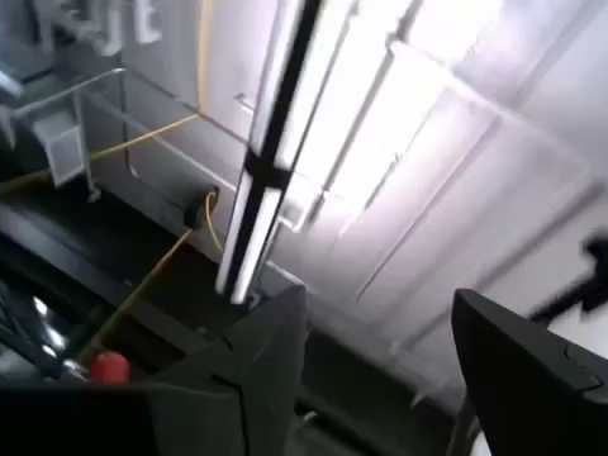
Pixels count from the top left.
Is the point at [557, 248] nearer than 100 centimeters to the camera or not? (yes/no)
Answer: yes
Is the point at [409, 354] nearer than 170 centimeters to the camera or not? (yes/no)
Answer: yes
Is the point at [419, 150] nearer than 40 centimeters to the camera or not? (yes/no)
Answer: no
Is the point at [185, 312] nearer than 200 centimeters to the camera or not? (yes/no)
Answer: yes
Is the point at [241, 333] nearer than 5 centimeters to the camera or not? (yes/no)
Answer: no
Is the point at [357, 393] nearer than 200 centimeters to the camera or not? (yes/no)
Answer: yes
